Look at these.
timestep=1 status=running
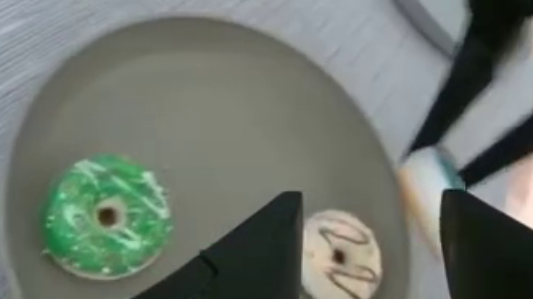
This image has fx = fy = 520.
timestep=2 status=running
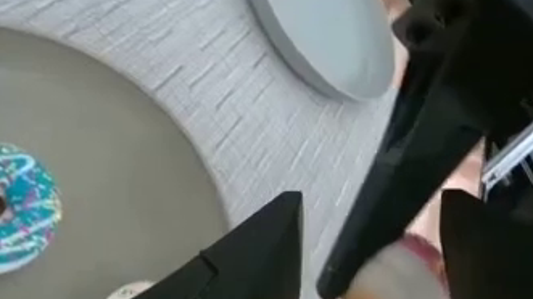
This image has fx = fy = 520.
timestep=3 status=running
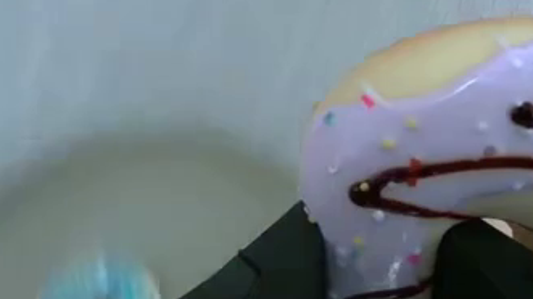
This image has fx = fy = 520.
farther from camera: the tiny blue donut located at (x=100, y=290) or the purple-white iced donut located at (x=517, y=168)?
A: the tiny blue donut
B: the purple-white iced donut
A: the tiny blue donut

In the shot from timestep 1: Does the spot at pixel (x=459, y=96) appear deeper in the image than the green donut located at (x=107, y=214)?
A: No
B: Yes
A: No

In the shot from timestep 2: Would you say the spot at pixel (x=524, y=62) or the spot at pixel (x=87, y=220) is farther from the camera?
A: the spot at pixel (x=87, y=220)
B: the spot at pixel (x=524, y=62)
A: the spot at pixel (x=87, y=220)

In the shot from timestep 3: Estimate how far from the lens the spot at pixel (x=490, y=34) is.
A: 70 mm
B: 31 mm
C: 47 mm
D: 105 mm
A: 70 mm

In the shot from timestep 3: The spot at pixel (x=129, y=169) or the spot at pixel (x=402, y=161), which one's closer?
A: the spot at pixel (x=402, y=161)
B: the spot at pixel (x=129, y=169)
A: the spot at pixel (x=402, y=161)

